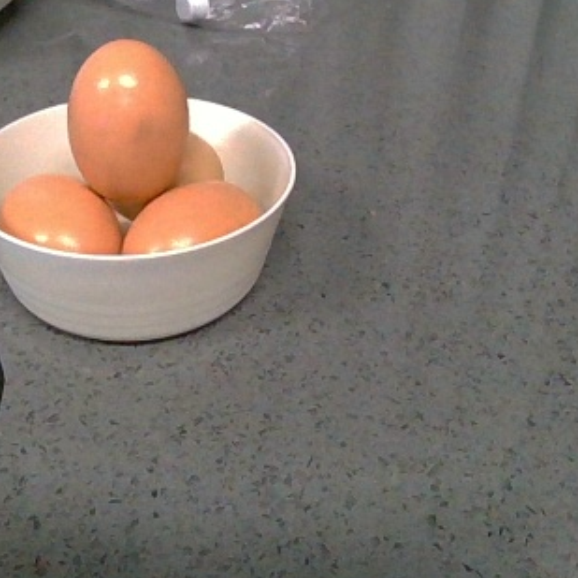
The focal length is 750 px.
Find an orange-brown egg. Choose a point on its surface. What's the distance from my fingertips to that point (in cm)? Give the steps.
Where the fingertips would meet: at (288, 359), depth: about 10.0 cm
Orange-brown egg: at (51, 210), depth: about 25.2 cm
Ahead = object depth - fingertip depth = 25.2 - 10.0 = 15.2 cm
Right of the fingertips: about -6.8 cm
Down from the fingertips: about -1.6 cm
Distance = sqrt(ahead^2 + right^2 + down^2) = sqrt(15.2^2 + (-6.8)^2 + (-1.6)^2) = 16.7 cm
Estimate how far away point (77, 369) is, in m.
0.244
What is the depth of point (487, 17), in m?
0.585
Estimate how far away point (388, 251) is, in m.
0.307
